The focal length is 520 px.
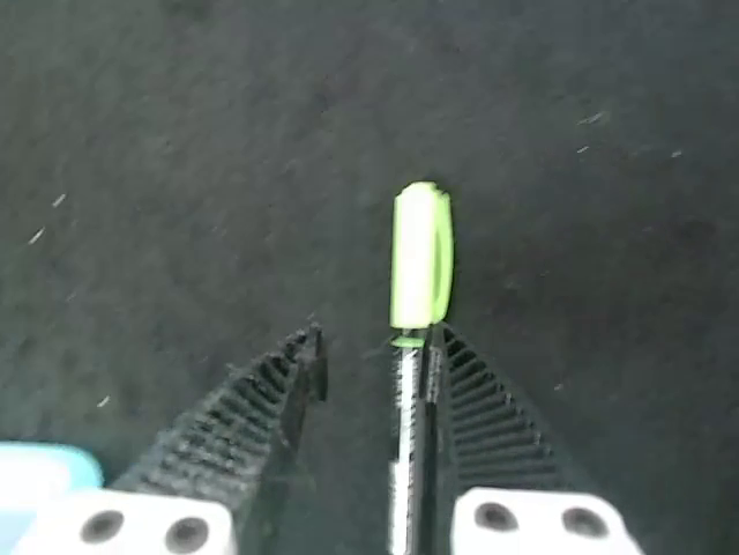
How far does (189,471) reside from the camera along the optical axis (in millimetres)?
86

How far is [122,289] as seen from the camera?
0.167 meters

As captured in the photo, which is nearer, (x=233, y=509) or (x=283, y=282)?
(x=233, y=509)

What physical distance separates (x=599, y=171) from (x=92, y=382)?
0.558 feet

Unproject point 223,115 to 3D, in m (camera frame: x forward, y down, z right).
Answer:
(0.163, -0.051, -0.049)

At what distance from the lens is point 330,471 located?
0.530ft

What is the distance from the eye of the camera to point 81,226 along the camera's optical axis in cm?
16.9

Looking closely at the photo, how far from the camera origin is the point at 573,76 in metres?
0.154

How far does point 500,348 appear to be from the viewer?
15.6 centimetres

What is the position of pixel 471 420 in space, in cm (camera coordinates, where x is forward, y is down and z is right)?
(9.8, 2.7, 1.7)

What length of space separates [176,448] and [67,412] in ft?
0.343

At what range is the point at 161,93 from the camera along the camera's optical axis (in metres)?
0.165

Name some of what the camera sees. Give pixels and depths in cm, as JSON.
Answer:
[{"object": "green cap", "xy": [420, 253], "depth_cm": 14.9}]

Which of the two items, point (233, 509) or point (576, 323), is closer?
point (233, 509)

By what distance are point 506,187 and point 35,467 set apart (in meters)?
0.172

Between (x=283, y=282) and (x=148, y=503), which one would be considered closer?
(x=148, y=503)

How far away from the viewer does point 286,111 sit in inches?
6.35

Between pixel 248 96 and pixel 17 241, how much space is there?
9.0 cm
